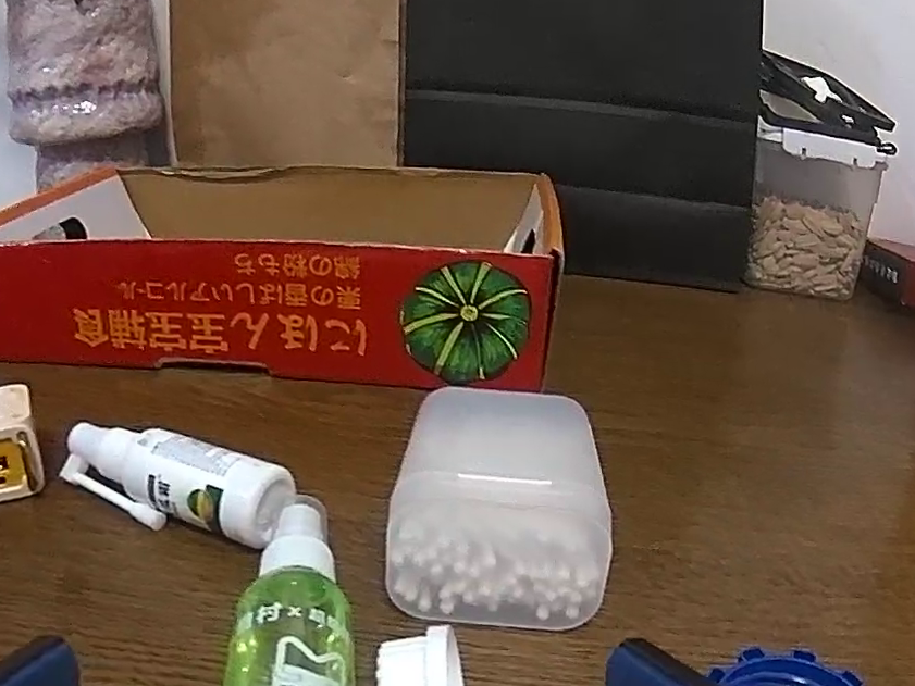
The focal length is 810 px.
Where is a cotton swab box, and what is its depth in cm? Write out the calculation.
Location: (502, 507)
Edge pixels: (389, 500), (610, 517)
Span in pixels = √((610 - 389)² + (517 - 500)²) = 222 px
Actual span ≈ 6.4 cm
Depth = focal length × actual span / span in pixels = 810 × 6.4 / 222 = 23.4 cm
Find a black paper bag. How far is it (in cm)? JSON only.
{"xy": [583, 50], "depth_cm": 48.8}
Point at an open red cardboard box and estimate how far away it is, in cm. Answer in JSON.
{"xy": [235, 322], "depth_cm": 38.0}
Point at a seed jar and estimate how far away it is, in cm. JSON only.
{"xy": [812, 213], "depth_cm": 50.4}
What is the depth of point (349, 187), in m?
0.556
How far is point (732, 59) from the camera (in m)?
0.459
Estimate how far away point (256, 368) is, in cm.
39.1
